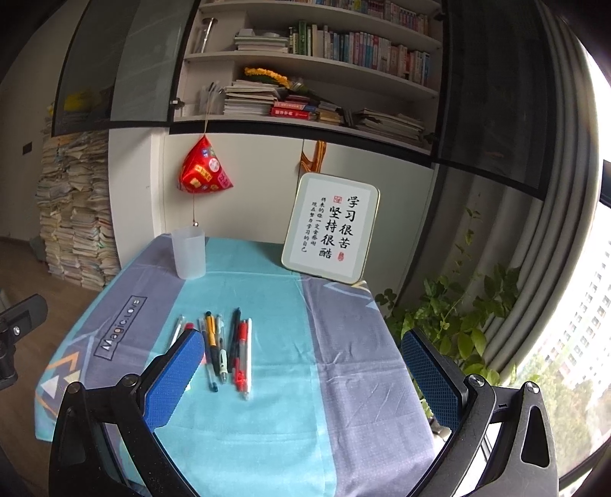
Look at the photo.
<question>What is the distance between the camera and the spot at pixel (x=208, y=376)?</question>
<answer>Around 0.272 meters</answer>
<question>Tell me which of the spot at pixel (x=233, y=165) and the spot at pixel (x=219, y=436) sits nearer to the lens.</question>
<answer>The spot at pixel (x=219, y=436)</answer>
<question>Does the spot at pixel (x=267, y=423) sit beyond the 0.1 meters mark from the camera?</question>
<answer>Yep</answer>
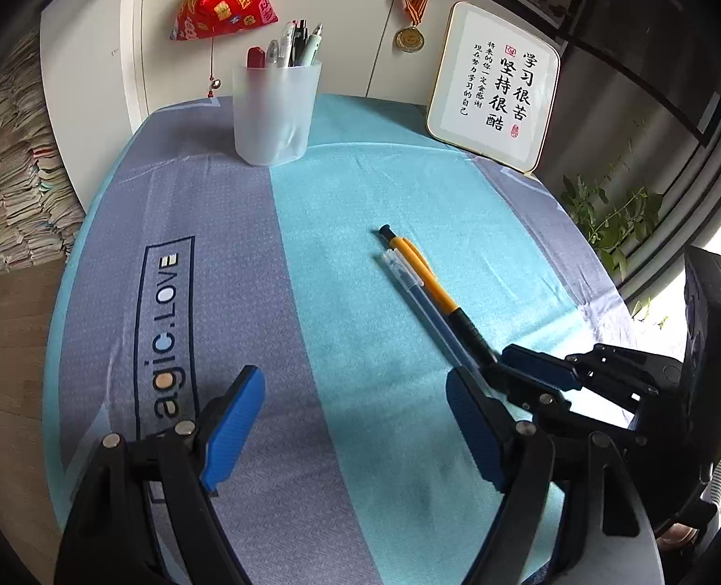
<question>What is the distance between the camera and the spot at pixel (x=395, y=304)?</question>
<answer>Around 0.178 meters</answer>
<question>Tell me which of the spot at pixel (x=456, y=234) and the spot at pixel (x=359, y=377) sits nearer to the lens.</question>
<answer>The spot at pixel (x=359, y=377)</answer>
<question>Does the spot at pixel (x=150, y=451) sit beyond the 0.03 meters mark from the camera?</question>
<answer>Yep</answer>
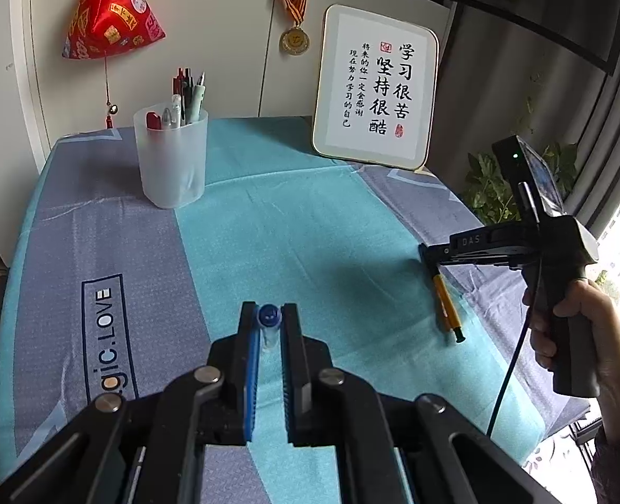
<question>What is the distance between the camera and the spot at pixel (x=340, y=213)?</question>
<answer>Around 0.371 meters</answer>
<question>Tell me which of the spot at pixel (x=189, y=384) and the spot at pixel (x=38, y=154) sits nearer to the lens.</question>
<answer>The spot at pixel (x=189, y=384)</answer>
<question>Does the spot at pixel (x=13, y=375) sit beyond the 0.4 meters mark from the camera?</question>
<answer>Nope</answer>
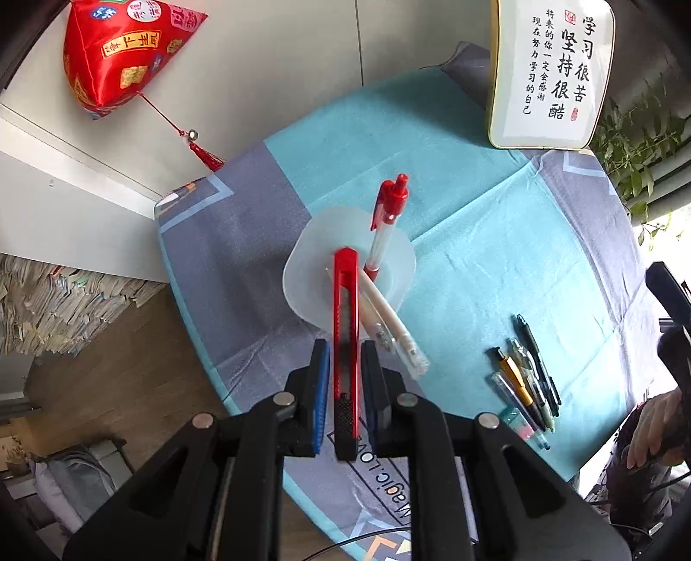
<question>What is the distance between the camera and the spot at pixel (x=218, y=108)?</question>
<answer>Around 0.358 meters</answer>
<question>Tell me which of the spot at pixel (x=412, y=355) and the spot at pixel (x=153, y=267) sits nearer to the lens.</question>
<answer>The spot at pixel (x=412, y=355)</answer>
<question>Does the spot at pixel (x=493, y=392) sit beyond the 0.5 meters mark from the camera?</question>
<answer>Nope</answer>
